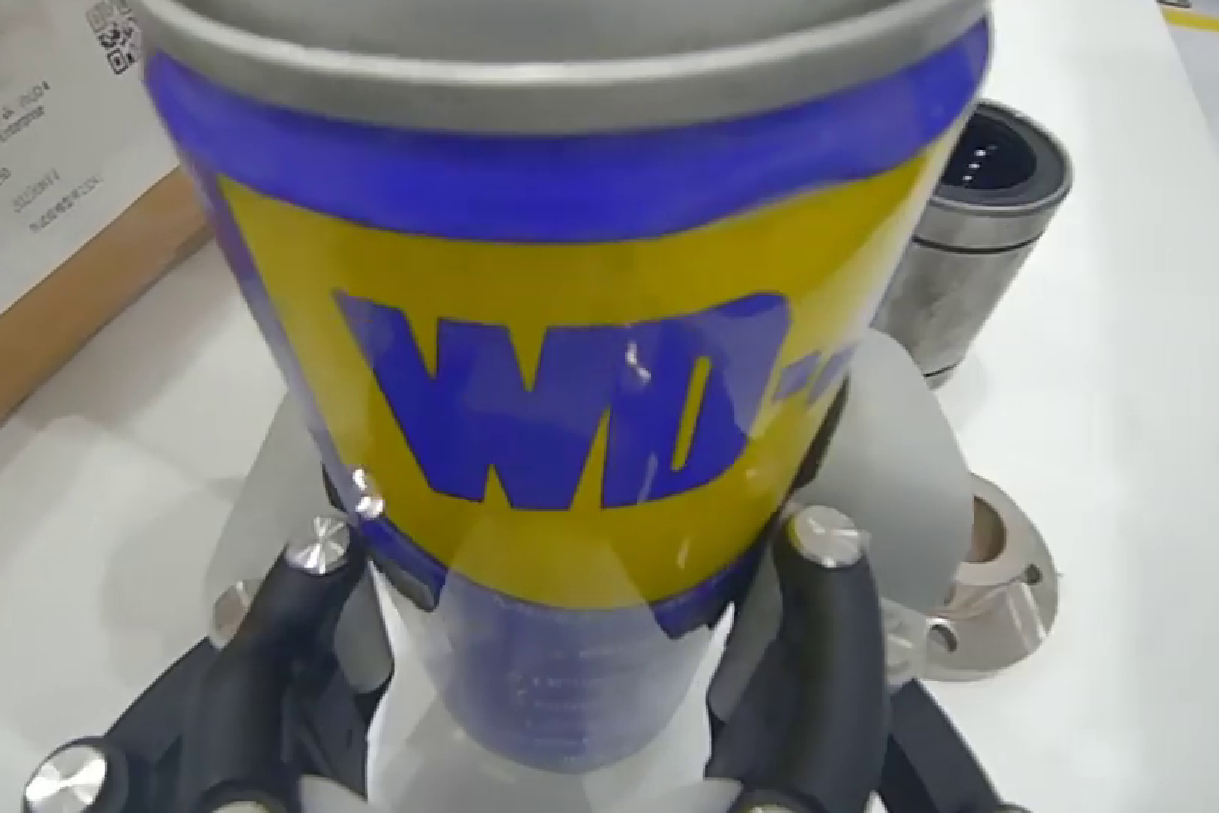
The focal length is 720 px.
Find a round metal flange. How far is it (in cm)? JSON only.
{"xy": [995, 615], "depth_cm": 15.4}
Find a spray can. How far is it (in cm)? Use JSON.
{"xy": [561, 9], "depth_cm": 4.0}
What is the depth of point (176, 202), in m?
0.25
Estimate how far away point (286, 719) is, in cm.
7.2
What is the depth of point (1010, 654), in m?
0.15
